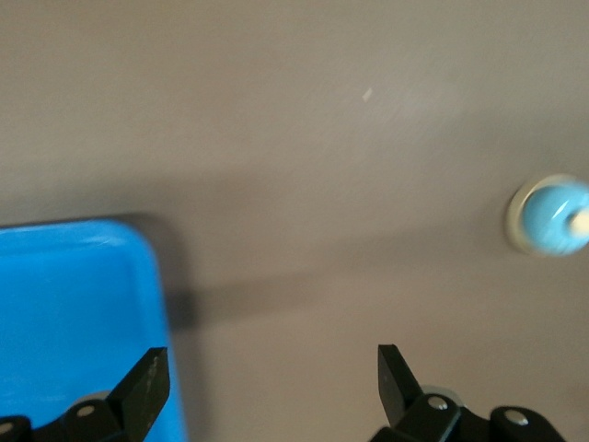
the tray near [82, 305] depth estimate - 27.7 cm
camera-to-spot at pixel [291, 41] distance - 26.2 cm
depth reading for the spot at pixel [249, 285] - 29.3 cm
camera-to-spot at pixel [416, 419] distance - 9.7 cm
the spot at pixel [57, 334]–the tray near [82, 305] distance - 3.2 cm
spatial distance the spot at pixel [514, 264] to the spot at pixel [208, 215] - 26.8 cm
